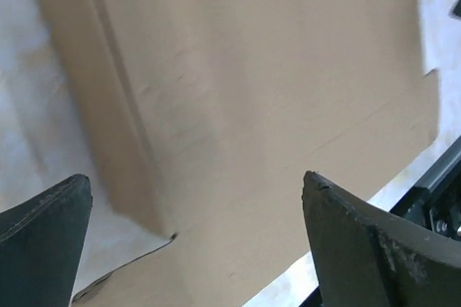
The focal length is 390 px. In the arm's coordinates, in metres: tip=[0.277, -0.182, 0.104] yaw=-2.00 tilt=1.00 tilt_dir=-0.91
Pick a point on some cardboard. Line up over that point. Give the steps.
Cardboard: pixel (237, 32)
Where the gripper would land: (156, 174)
Gap right in the image ~ 0.045 m
Gap up in the image ~ 0.068 m
Image right, in the arm's axes = (cos(yaw), sin(yaw)) = (cos(-2.00), sin(-2.00)) = (-0.416, -0.909)
Image up, in the arm's axes = (-sin(yaw), cos(yaw)) = (0.909, -0.416)
Move = gap right * image right + gap up * image up = 0.045 * (-0.416, -0.909) + 0.068 * (0.909, -0.416) = (0.043, -0.069) m
Goal = tip + move = (0.277, -0.182) + (0.043, -0.069) = (0.320, -0.251) m
Distance to move = sqrt(0.043**2 + (-0.069)**2) = 0.081 m
Lined up before moving (within 0.02 m)? 0.081 >= 0.02, so no
